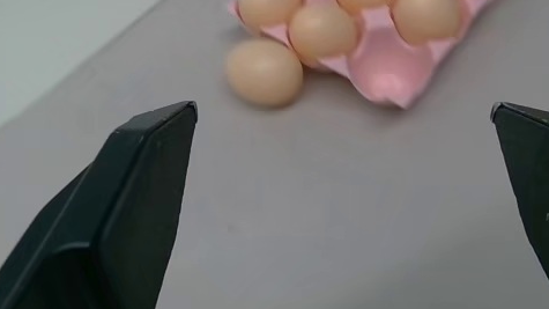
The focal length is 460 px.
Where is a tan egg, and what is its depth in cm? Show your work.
Position in the image: (264, 72)
Endpoints: (225, 72), (302, 72)
Size in pixels = 302 - 225 = 77 px
Real size: about 4.4 cm
Distance from the camera = focal length * real size / size in pixels = 460 * 4.4 / 77 = 26.3 cm
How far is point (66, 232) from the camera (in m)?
0.06
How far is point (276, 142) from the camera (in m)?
0.26
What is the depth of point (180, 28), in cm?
32.5
